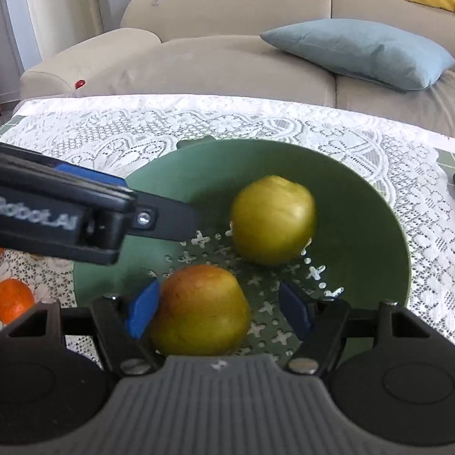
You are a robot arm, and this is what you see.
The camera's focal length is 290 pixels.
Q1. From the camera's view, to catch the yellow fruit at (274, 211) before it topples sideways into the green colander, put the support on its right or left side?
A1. Right.

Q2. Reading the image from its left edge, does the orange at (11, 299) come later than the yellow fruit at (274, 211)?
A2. No.

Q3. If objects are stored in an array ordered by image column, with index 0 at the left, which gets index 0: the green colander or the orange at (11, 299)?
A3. The orange.

